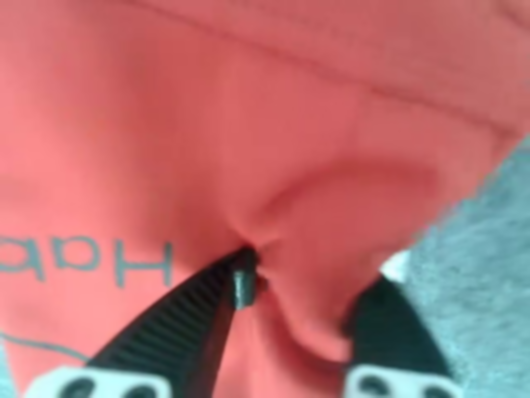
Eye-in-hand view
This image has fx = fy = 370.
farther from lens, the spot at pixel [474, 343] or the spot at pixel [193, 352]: The spot at pixel [474, 343].
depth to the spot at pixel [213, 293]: 106 mm.
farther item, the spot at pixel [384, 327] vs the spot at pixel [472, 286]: The spot at pixel [472, 286].
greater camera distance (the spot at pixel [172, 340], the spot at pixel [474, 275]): The spot at pixel [474, 275].
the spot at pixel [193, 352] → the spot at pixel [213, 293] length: 21 mm.
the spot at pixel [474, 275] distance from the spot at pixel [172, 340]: 90 mm.
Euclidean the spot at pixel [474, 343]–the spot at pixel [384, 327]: 57 mm.
